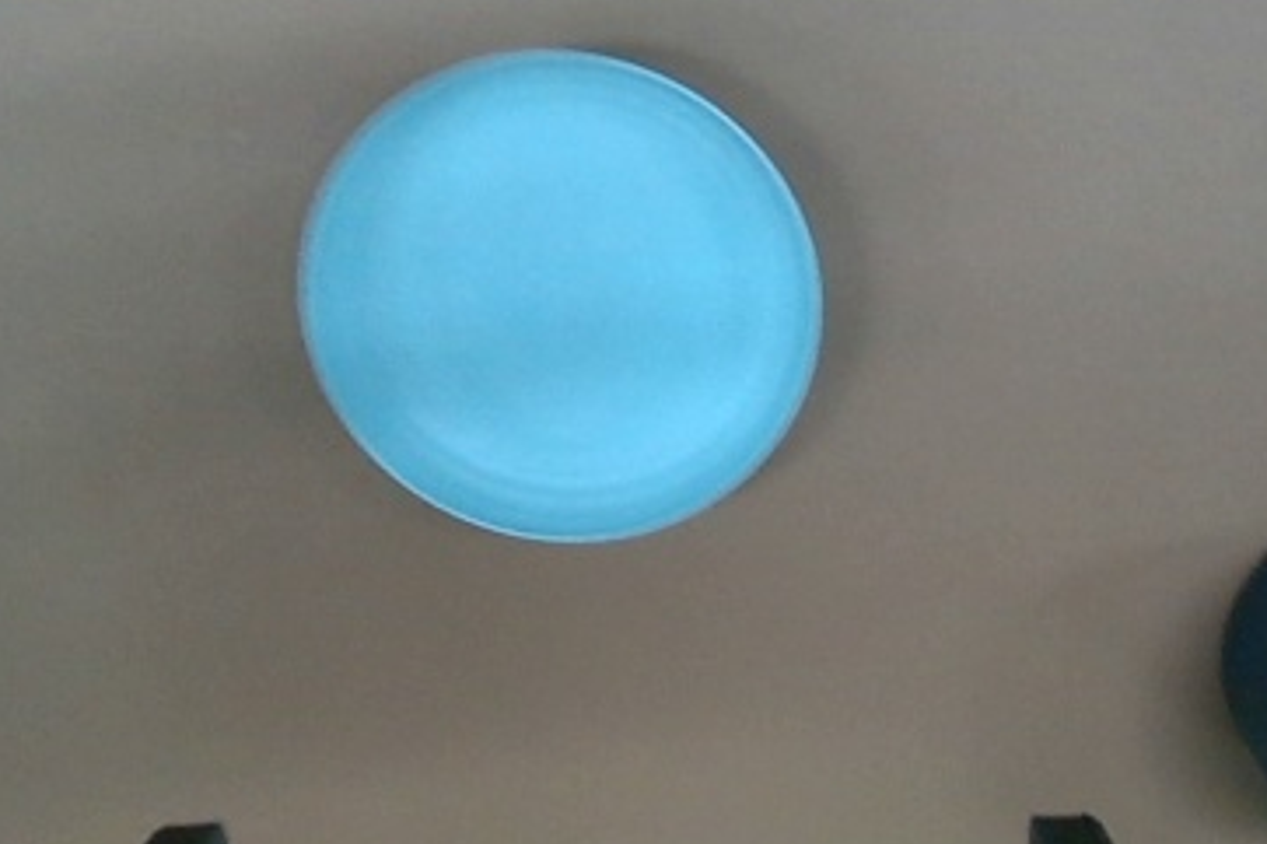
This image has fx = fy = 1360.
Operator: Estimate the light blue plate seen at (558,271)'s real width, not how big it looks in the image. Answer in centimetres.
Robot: About 20.6 cm, judging by the image.
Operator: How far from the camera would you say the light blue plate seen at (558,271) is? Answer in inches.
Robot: Approximately 21.4 in.
